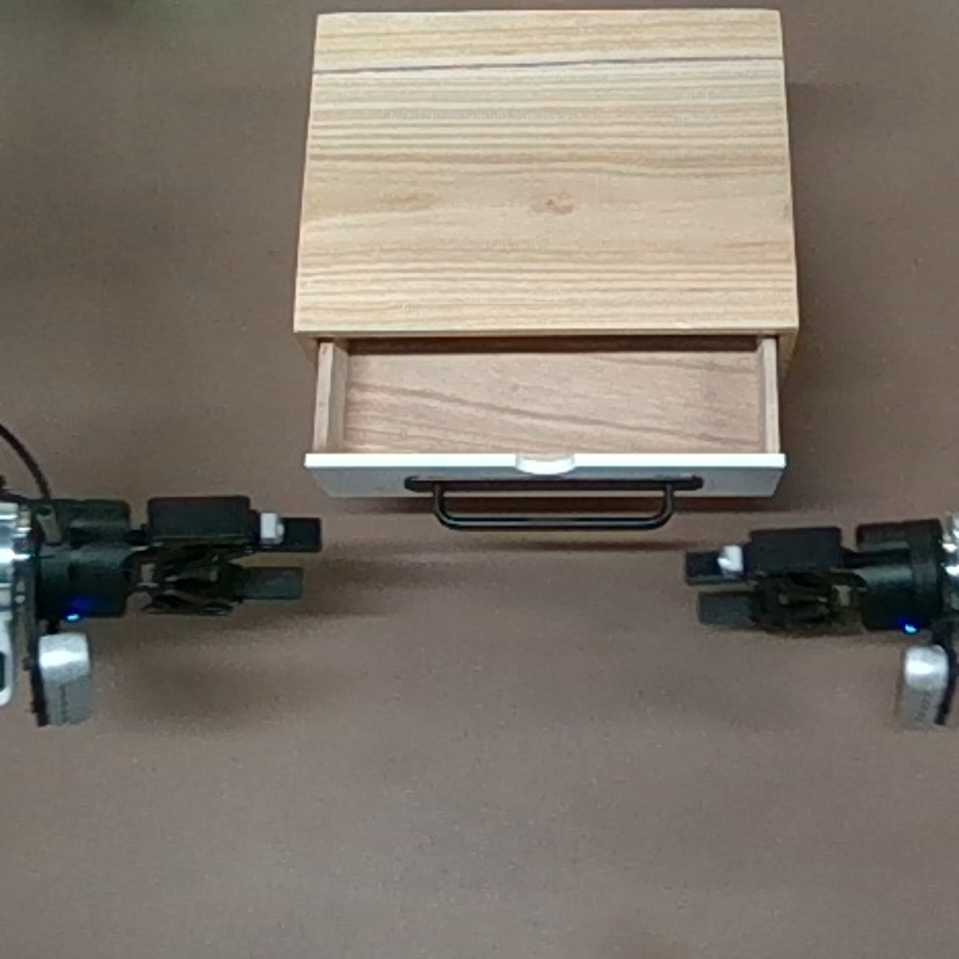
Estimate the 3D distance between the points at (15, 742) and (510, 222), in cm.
55.8
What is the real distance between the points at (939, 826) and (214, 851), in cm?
54.9
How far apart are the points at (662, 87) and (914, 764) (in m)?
0.55
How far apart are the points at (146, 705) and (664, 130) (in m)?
0.59
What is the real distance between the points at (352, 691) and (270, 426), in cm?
23.7
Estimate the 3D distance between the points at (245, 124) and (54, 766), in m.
0.58
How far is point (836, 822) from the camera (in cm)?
101.9
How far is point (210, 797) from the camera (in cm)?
102.5
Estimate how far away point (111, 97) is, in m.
1.23
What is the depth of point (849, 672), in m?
1.06
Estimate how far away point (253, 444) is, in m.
1.12
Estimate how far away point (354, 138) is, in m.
0.96
